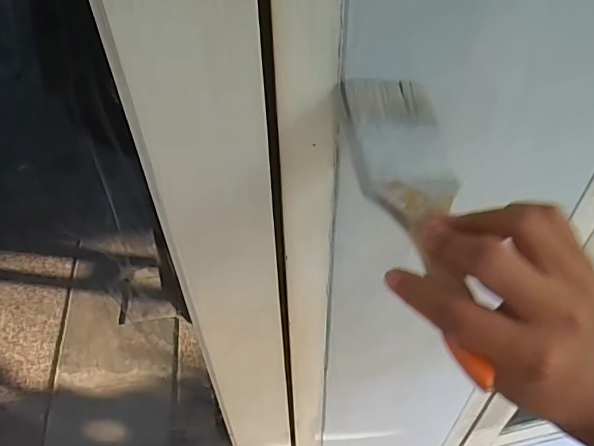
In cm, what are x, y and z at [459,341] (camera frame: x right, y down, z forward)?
(7.8, 5.7, 24.3)

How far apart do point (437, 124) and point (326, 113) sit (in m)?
0.075

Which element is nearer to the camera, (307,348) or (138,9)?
(138,9)

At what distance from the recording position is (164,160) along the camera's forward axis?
0.336 metres

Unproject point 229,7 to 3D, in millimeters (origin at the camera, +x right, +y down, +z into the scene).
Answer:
(-36, -114, 274)

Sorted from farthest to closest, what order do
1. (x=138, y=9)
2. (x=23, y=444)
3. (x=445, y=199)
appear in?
(x=23, y=444)
(x=445, y=199)
(x=138, y=9)

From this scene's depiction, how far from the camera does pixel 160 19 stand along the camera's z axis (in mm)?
272

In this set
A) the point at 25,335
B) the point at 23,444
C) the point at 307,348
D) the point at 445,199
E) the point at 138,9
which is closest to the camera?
the point at 138,9

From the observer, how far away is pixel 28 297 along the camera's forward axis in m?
2.112

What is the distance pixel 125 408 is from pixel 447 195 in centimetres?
166.9

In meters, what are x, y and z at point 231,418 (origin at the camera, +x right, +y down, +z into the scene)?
(-0.085, 0.253, 0.668)

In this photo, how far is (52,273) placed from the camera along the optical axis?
215.9 centimetres

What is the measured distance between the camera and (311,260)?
47.1 centimetres

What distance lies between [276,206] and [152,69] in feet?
0.520

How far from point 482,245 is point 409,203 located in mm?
64

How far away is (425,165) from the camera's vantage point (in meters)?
0.310

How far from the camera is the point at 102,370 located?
70.43 inches

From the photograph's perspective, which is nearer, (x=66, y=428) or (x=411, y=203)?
(x=411, y=203)

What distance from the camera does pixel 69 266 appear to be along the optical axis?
216.2cm

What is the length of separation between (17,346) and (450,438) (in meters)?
1.575

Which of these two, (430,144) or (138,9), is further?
(430,144)

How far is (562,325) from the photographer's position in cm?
22.7

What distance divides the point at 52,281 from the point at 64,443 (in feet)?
2.401
